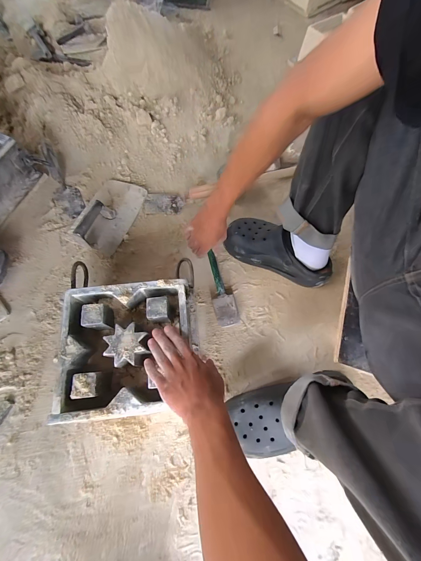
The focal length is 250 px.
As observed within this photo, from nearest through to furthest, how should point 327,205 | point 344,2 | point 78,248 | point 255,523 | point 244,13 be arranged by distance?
point 255,523 → point 327,205 → point 78,248 → point 244,13 → point 344,2

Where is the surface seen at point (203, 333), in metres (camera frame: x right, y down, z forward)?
(-0.016, 0.123, 0.577)

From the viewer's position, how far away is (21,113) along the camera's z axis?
2.488 feet

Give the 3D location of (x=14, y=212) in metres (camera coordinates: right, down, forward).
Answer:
(-0.531, -0.184, 0.666)

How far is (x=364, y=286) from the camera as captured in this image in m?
0.421

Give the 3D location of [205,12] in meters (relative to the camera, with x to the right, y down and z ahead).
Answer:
(-0.021, -1.223, 1.118)

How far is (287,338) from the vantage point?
56.7cm

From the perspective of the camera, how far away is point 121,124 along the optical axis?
81.0 centimetres

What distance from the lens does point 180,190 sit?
744mm

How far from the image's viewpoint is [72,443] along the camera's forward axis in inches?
19.36

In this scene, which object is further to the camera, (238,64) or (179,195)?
(238,64)

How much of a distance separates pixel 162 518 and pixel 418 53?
0.709 metres

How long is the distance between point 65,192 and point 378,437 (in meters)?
0.845

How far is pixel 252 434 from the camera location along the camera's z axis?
445mm

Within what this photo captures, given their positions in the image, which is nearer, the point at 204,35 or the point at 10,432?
the point at 10,432

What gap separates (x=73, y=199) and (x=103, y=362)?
18.53 inches

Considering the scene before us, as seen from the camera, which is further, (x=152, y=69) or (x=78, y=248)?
(x=152, y=69)

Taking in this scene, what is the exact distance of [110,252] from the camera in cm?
64.0

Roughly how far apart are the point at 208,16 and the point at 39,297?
1.402 metres

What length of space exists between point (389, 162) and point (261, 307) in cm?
36.2

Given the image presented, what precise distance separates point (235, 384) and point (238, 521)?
37.0cm

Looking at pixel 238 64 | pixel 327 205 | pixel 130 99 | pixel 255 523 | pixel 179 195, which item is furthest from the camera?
pixel 238 64

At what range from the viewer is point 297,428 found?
351 mm
